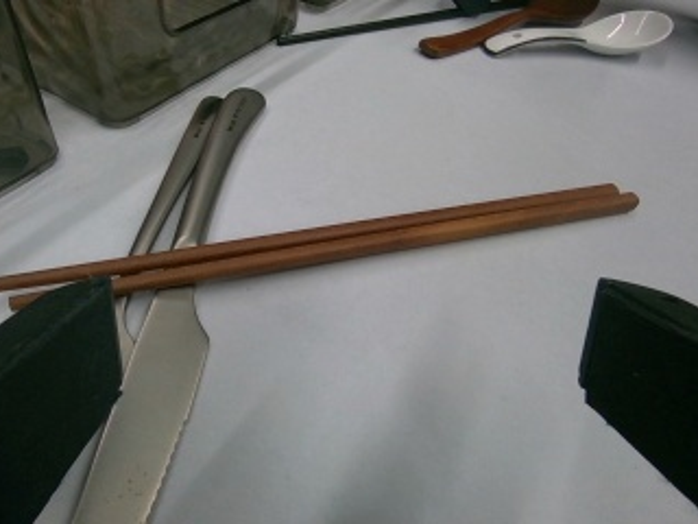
1. Tell me: pixel column 138, row 372 or the wooden chopsticks seen at column 326, row 241, which is nearer the camera?
Pixel column 138, row 372
2. Compared with pixel column 376, row 75, is pixel column 310, row 249 closer to the camera?
Yep
3. Give the depth of pixel column 42, row 439 relative to the camera. Give it in cm.
6.0 centimeters
4. What's the front-to-back distance from pixel column 90, row 422 to pixel column 496, row 490, relative to the camera in cm?
6.2 centimeters
5. What is the distance between the camera and pixel column 284, row 94 in cm?
24.4 centimeters
6. Estimate the distance that separates the wooden chopsticks seen at column 326, row 241 and pixel column 42, row 439. Give it in cm.
12.1 centimeters
7. Now find how far pixel column 138, row 372 is from pixel column 376, row 75. Give it in cm.
21.2 centimeters
